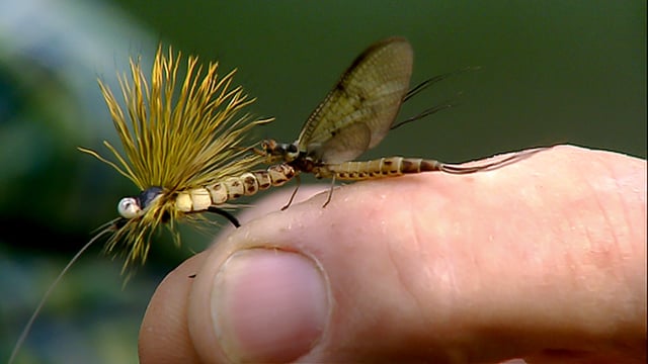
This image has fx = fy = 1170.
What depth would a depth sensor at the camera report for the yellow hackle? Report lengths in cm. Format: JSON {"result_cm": 13.1}
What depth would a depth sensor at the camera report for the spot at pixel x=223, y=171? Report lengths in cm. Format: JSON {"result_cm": 13.5}
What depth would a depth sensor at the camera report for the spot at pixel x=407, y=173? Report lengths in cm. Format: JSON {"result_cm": 12.1}
